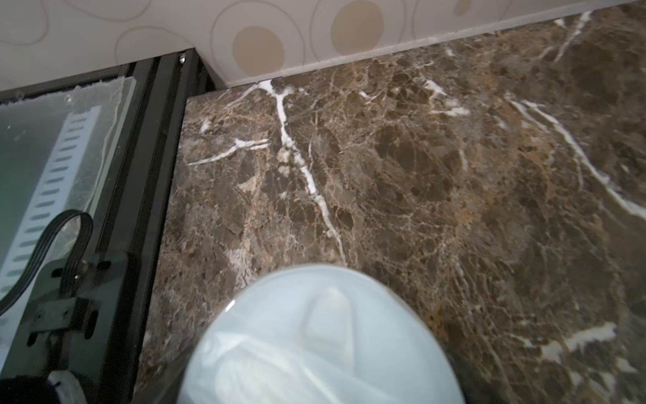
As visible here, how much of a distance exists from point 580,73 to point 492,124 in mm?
80

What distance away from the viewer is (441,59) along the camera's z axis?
0.760 feet

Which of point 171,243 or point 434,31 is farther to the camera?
point 434,31

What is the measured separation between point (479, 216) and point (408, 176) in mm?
49

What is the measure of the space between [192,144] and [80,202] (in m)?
0.098

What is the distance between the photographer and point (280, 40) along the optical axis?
295 millimetres

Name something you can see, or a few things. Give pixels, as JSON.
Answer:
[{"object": "pale-lidded can", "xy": [321, 362]}]

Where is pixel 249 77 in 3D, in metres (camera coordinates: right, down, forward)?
(-0.090, -0.143, 0.328)

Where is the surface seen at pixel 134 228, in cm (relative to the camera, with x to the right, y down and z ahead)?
(-14.2, 1.8, 19.9)

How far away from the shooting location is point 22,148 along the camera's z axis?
0.257 metres

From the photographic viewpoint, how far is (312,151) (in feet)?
0.686

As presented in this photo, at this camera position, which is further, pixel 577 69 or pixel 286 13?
pixel 286 13

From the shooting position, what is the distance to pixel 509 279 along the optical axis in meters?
0.151

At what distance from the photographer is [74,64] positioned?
11.53 inches

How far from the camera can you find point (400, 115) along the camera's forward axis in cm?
21.2

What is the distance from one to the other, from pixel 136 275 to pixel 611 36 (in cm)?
39.5

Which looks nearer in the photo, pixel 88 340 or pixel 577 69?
pixel 88 340

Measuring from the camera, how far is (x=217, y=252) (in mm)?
183
